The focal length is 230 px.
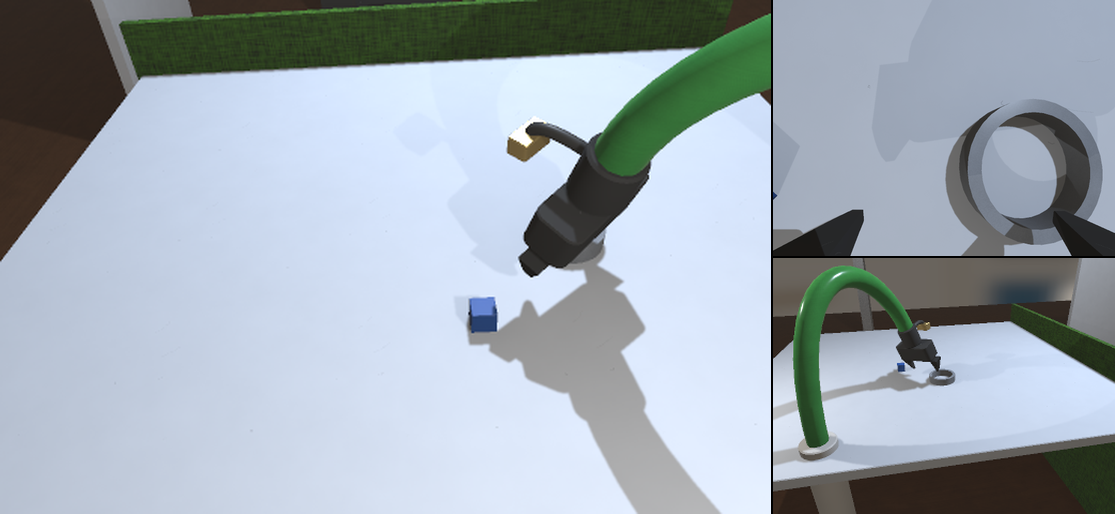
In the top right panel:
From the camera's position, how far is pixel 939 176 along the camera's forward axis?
17.0 centimetres

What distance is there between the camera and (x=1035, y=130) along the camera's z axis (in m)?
0.185

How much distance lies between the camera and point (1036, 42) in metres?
0.191

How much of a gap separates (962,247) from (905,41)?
15.6 centimetres

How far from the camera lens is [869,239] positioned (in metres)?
0.159

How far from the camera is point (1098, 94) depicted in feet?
0.643

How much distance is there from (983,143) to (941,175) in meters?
0.041

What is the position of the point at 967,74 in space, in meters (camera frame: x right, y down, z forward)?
(0.018, -0.042, 0.179)

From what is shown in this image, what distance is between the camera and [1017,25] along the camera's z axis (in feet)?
0.622

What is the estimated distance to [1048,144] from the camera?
18.5 centimetres

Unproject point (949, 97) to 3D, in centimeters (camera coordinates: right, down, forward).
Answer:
(0.3, -2.4, 17.6)

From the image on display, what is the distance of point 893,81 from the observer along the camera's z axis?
0.170 meters

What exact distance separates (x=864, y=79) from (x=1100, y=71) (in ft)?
0.629

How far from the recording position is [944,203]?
0.555 feet

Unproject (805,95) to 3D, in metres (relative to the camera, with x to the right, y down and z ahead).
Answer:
(-0.097, -0.023, 0.159)
